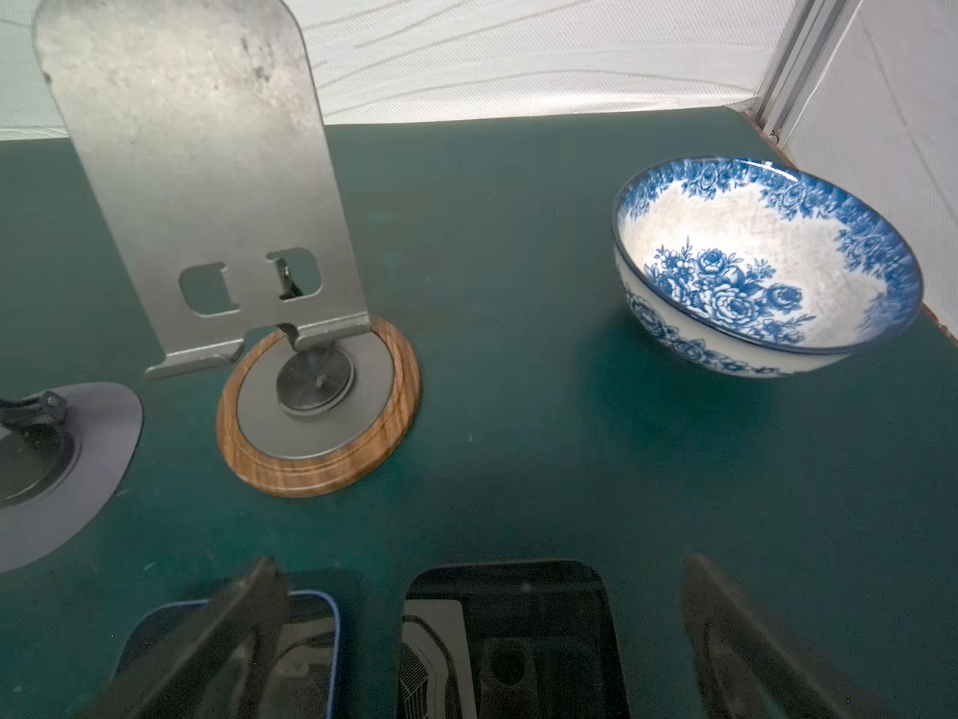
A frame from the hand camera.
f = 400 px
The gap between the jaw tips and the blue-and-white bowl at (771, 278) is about 21.2 centimeters.
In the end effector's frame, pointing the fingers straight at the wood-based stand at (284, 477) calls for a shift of 8.0 centimeters to the left and 3.5 centimeters down.
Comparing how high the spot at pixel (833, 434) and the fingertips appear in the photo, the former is higher.
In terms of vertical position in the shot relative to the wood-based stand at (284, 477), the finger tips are further down.
